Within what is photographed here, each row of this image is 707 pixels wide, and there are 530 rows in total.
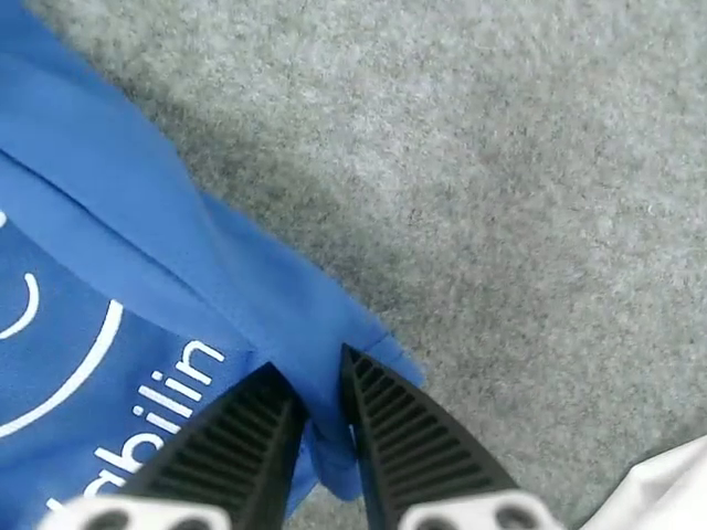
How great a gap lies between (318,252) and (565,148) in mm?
121

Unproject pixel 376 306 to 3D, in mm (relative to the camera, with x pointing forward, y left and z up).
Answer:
(194, -5, -16)

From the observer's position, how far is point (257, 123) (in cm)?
18.4

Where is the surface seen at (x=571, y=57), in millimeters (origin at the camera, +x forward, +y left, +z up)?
(225, -94, 94)

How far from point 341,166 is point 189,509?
14.1cm

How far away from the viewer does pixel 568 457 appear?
21.6 centimetres

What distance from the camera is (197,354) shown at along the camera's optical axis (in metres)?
0.156

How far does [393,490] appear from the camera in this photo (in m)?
0.084

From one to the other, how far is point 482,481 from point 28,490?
141mm

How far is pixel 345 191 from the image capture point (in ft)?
0.633

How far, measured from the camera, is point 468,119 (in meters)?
0.209

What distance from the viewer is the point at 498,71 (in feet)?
0.704

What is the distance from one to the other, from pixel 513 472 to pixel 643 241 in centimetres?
12.1

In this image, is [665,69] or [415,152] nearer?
[415,152]

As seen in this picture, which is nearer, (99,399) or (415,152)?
(99,399)

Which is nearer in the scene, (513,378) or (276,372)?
(276,372)

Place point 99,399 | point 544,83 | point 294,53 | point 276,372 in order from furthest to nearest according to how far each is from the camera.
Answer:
point 544,83, point 294,53, point 99,399, point 276,372

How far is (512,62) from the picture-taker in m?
0.217

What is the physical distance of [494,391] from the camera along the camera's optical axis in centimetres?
20.7

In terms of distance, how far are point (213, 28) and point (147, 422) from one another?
137 mm

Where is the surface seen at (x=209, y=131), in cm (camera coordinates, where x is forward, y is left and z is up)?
(17.9, 5.5, 4.8)

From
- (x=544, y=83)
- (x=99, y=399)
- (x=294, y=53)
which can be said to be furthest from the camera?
(x=544, y=83)

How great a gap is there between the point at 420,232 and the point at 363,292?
3.4 centimetres
